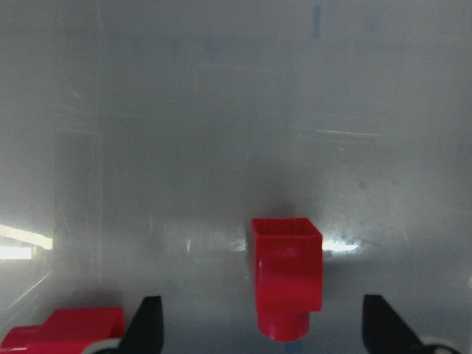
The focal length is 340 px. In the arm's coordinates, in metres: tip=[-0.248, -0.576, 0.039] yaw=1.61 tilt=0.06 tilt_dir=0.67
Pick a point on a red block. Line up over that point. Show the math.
Red block: at (287, 259)
Spot straight below the gripper: (264, 300)
Offset right in the image ≈ 0.011 m
Offset up in the image ≈ 0.021 m
Image right, in the arm's axes = (cos(yaw), sin(yaw)) = (cos(1.61), sin(1.61)) = (-0.039, 0.999)
Image up, in the arm's axes = (-sin(yaw), cos(yaw)) = (-0.999, -0.039)
Move = offset right · image right + offset up · image up = 0.011 · (-0.039, 0.999) + 0.021 · (-0.999, -0.039) = (-0.021, 0.010) m
Target = tip + move = (-0.248, -0.576) + (-0.021, 0.010) = (-0.269, -0.566) m
Distance to move = √((-0.021)² + 0.010²) = 0.023 m
Lined up to begin with (within 0.02 m)? 0.023 ≥ 0.02, so no
